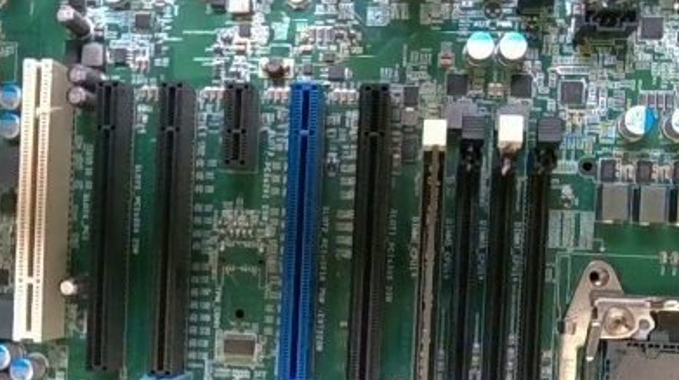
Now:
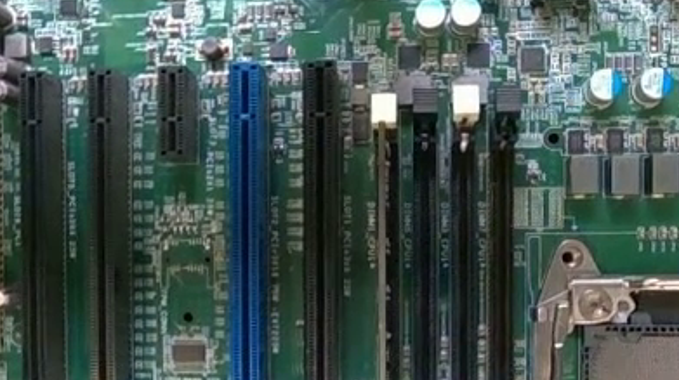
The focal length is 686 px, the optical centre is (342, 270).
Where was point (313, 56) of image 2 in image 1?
[368, 79]
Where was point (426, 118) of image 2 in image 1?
[473, 143]
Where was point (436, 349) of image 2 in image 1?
[469, 355]
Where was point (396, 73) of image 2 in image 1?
[445, 99]
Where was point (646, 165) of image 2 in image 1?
[672, 196]
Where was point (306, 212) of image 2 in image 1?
[356, 223]
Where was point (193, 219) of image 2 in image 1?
[249, 223]
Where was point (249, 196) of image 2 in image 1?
[304, 205]
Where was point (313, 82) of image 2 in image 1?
[369, 104]
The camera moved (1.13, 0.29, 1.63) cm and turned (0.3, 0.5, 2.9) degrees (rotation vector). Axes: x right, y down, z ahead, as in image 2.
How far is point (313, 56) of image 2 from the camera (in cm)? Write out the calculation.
Same point in image 1: (368, 79)
Lens distortion: small
Without the rotation = (368, 79) rotated by (-0.3, -0.5, -2.9) degrees = (352, 82)
Shift in x = 352 − 313 = 39 px
Pixels from centre = 352 − 342 = 10 px
Depth = (focal length × move right − pixels from centre × move ahead) / shift = (686 × 1.13 − 10 × 1.63) / 39 = (775.18 − 16.3) / 39 = 758.88 / 39 = 19.5 cm
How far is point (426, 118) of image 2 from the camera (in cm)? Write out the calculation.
Same point in image 1: (473, 143)
Lens distortion: small
Without the rotation = (473, 143) rotated by (-0.3, -0.5, -2.9) degrees = (460, 141)
Shift in x = 460 − 426 = 34 px
Pixels from centre = 460 − 342 = 118 px
Depth = (focal length × move right − pixels from centre × move ahead) / shift = (686 × 1.13 − 118 × 1.63) / 34 = (775.18 − 192.34) / 34 = 582.84 / 34 = 17.1 cm
